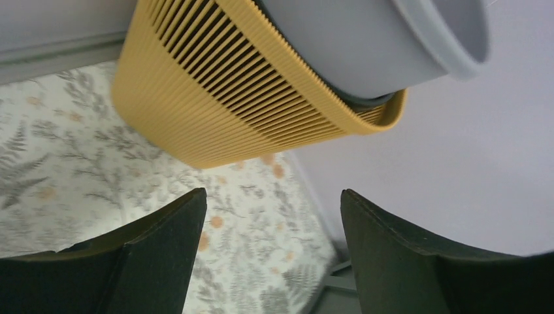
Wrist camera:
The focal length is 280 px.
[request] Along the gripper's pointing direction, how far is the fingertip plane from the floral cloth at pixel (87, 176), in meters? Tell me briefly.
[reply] Approximately 0.121 m.
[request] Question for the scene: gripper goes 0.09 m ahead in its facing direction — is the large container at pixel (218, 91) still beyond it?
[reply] yep
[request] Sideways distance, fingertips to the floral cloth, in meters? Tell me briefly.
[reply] 0.233 m left, roughly.
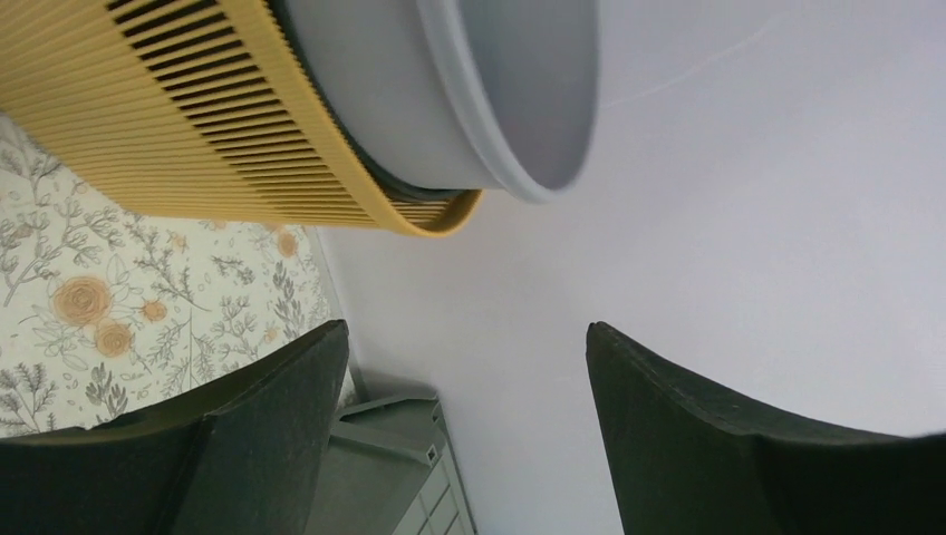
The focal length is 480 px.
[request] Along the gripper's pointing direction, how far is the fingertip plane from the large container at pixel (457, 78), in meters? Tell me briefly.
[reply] Approximately 0.086 m.
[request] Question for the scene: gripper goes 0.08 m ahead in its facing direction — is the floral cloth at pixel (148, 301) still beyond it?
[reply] yep
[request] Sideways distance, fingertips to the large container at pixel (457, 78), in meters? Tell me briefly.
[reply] 0.004 m left, roughly.
